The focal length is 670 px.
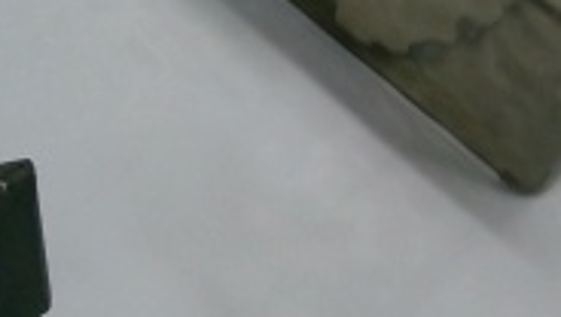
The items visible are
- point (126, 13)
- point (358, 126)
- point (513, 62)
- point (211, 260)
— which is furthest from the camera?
point (126, 13)

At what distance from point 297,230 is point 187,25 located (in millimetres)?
100

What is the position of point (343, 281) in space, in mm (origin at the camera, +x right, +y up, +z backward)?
(20, -39, -211)

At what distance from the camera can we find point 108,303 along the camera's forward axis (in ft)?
0.677

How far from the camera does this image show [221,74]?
0.254 m

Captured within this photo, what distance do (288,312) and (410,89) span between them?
0.302 feet

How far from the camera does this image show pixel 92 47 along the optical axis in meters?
0.260

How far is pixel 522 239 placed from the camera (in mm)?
220

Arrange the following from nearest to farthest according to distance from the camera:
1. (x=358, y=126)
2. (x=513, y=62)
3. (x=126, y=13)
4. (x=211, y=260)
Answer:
(x=513, y=62)
(x=211, y=260)
(x=358, y=126)
(x=126, y=13)

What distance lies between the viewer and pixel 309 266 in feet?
0.701

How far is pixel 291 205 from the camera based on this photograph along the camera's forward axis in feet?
0.737

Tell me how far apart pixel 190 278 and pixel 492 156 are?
0.109m

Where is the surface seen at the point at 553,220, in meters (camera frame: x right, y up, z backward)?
(0.094, -0.021, -0.223)

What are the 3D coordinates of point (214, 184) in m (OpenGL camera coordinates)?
(-0.022, -0.009, -0.229)

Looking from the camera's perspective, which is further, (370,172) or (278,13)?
(278,13)

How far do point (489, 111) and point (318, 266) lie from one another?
7.5 cm

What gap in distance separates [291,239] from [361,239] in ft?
0.076

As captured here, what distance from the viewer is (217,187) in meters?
0.228

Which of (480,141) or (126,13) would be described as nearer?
(480,141)

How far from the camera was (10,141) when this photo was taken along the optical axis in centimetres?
23.7

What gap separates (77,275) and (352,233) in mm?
88

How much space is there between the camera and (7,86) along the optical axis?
24.9 cm
